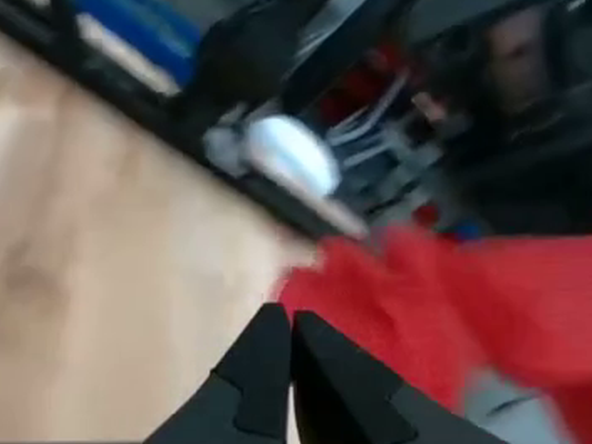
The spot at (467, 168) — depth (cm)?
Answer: 19.1
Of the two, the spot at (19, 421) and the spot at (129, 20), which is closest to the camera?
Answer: spot at (19, 421)
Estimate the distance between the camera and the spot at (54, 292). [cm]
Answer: 31.0
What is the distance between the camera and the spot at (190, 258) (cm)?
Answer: 45.0
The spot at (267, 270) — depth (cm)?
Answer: 54.6
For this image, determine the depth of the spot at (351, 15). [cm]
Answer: 444.8
